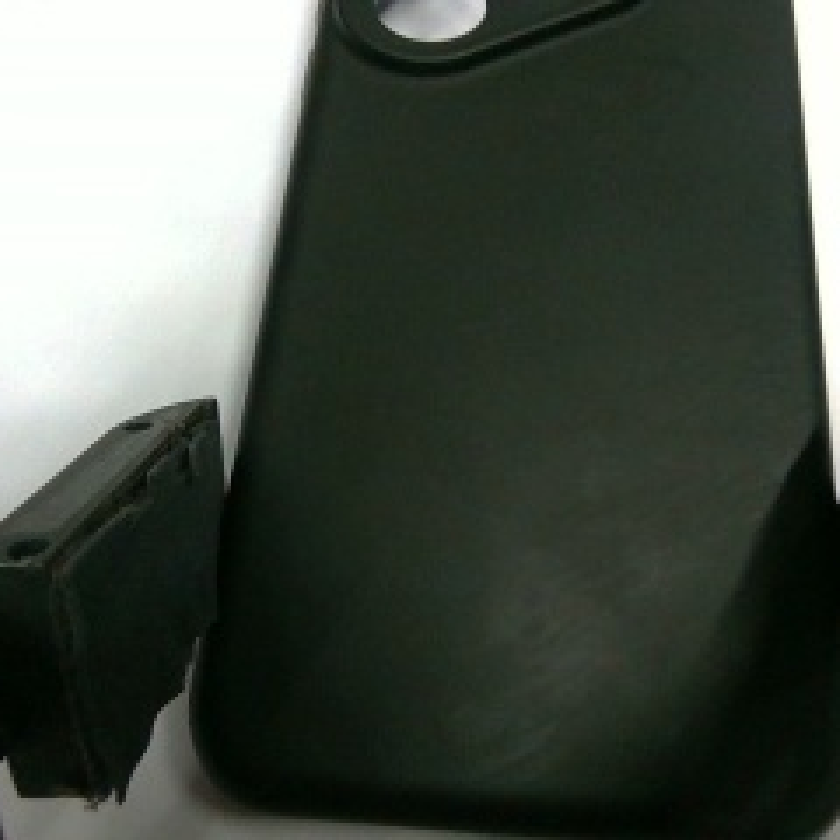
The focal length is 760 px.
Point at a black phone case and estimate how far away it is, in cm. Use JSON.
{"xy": [526, 649], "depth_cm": 8.4}
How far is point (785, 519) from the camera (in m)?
0.089
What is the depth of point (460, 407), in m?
0.092
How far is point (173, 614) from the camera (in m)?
0.076
